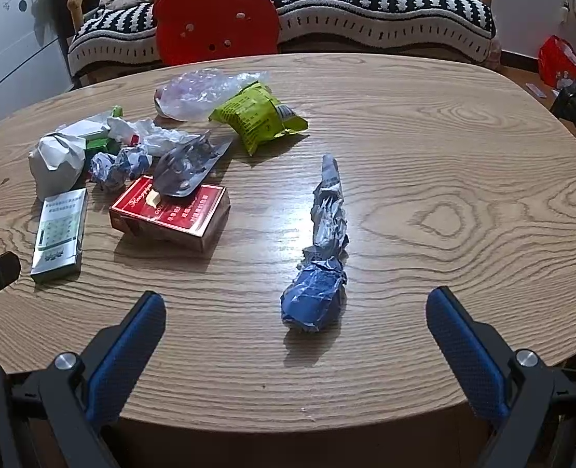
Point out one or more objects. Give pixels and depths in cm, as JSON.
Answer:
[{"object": "long crumpled blue-and-white wrapper", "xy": [321, 248], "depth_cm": 20.9}, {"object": "wooden counter", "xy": [450, 154], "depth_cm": 30.4}]

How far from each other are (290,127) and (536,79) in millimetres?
2180

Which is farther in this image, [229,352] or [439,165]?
[439,165]

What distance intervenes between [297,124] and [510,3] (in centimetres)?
205.0

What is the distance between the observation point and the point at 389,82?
41.1 centimetres

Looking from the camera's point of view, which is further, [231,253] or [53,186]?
[53,186]

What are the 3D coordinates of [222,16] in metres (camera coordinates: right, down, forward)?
(-0.178, -0.568, 0.688)

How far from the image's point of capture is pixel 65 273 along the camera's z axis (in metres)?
0.231

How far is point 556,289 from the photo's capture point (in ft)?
0.643

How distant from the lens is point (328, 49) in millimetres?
921

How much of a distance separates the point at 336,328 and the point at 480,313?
107mm

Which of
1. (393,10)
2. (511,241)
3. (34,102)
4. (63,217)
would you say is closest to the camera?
(511,241)

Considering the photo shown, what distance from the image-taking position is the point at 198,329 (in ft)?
0.677

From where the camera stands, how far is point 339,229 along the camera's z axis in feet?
0.716

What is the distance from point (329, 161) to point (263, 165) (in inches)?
3.54

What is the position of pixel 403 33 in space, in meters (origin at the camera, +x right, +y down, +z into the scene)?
(0.382, -0.655, 0.849)

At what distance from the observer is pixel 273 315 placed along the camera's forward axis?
211 mm

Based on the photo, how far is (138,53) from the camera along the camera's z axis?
2.979 ft
